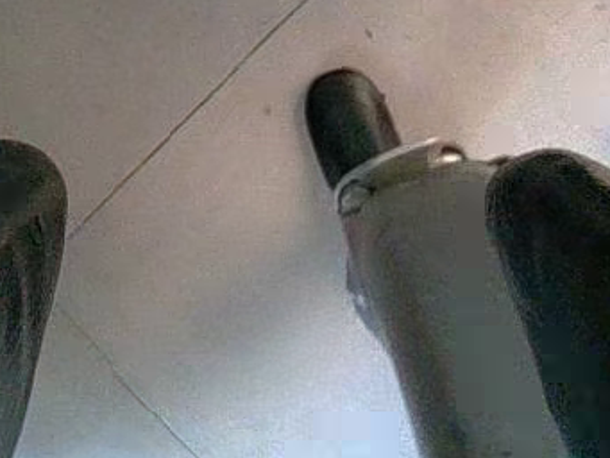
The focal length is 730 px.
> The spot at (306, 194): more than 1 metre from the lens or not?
No.
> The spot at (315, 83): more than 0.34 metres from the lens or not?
Yes.
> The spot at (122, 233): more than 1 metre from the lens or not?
No.
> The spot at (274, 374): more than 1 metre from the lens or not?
No.
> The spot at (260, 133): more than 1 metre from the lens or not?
No.
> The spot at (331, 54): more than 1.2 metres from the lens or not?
No.
